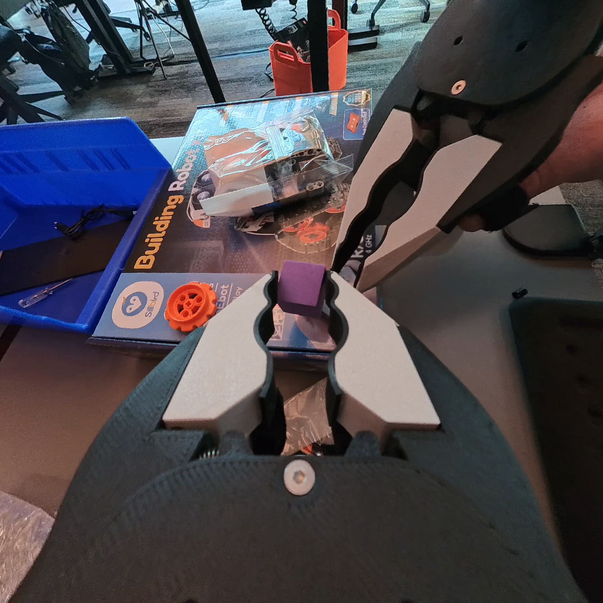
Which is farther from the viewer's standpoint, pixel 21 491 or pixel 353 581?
pixel 21 491

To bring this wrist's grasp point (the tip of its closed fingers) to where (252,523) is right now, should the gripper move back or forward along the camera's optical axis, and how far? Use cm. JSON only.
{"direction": "back", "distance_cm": 10.8}

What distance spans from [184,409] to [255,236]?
0.580 ft

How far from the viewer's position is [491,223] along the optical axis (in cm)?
13.9

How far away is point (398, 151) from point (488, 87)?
0.142ft

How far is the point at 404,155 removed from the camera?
141mm

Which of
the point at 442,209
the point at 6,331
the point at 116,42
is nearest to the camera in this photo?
the point at 442,209

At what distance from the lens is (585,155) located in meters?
0.123

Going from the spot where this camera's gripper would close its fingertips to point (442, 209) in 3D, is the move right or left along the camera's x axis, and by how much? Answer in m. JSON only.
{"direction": "right", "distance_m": 0.070}

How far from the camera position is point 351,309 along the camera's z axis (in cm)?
10.2

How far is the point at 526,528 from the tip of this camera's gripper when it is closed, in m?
0.127

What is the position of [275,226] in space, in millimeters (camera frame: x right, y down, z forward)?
(-23, -65, 221)

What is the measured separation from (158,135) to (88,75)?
1.185 meters

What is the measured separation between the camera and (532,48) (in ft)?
0.331

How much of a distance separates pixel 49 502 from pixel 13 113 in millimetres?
2931

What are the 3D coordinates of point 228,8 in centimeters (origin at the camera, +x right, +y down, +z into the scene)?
(-73.0, -293.8, 254.1)

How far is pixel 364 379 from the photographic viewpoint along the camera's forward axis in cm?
7.3

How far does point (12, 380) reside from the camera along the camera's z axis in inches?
10.24

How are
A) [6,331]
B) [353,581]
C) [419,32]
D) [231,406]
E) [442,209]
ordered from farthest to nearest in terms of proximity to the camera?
[419,32]
[6,331]
[442,209]
[231,406]
[353,581]

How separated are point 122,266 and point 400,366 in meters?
0.265

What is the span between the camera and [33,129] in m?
0.278

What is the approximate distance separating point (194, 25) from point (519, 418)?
1.459 meters

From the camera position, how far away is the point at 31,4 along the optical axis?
3121 mm

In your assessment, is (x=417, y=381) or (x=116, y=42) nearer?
(x=417, y=381)

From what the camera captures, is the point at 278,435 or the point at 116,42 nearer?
the point at 278,435

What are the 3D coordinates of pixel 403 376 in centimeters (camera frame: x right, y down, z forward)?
(3.0, 2.2, 7.4)

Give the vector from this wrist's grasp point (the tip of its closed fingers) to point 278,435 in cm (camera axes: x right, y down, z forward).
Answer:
(-1.8, 11.9, 4.4)
